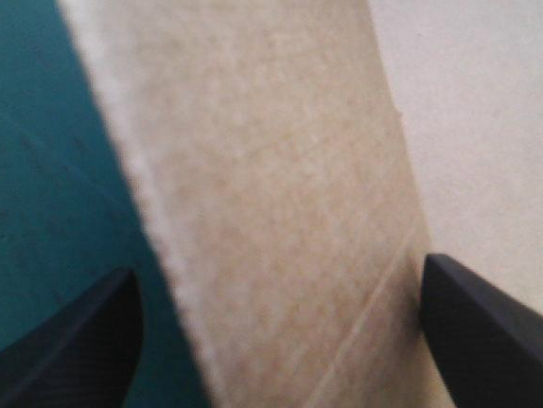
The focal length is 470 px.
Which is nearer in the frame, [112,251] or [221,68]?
[221,68]

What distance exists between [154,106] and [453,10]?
0.127 m

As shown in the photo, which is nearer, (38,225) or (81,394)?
(81,394)

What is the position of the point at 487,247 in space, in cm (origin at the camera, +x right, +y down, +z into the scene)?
(7.7, 1.5, 16.9)

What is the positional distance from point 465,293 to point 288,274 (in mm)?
39

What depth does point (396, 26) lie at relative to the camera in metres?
0.151

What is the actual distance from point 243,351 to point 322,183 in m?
0.040

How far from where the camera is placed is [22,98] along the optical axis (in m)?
0.157

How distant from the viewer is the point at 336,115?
0.358 ft

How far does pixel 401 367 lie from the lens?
11.9cm

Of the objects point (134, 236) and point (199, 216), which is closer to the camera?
point (199, 216)

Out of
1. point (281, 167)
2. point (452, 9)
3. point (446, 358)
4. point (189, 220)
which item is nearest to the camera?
point (189, 220)

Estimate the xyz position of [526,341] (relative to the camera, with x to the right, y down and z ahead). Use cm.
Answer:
(4.1, 2.2, 7.8)

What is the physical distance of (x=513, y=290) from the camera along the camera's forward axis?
172 mm

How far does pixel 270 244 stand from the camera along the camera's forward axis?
7.8 cm

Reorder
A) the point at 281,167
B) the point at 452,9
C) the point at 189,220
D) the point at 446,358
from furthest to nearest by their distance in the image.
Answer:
the point at 452,9
the point at 446,358
the point at 281,167
the point at 189,220

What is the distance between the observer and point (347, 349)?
9.6 centimetres

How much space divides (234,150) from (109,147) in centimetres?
10.2

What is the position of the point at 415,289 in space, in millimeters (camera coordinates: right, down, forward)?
(42, 25, 138)

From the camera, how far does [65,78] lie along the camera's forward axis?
156 millimetres

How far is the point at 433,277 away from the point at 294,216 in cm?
4.6

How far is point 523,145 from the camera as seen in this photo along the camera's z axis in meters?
0.161
